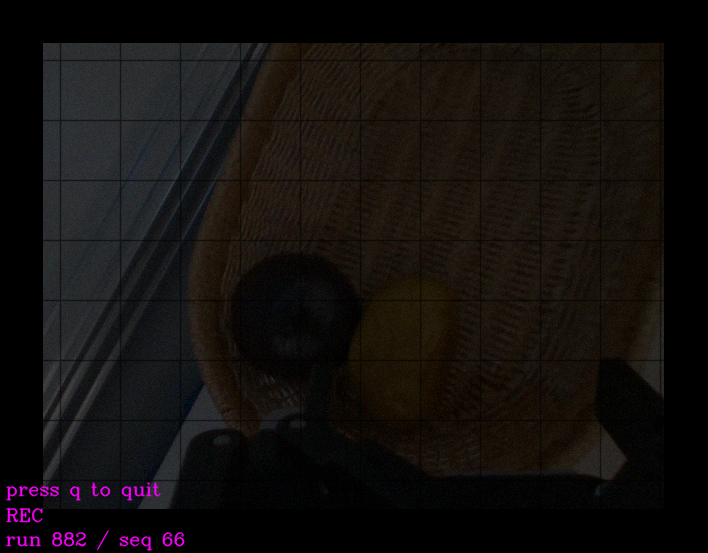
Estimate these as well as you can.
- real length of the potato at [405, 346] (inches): 3.6
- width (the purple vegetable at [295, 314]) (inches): 3.0
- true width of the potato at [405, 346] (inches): 2.4
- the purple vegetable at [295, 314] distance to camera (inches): 13.5
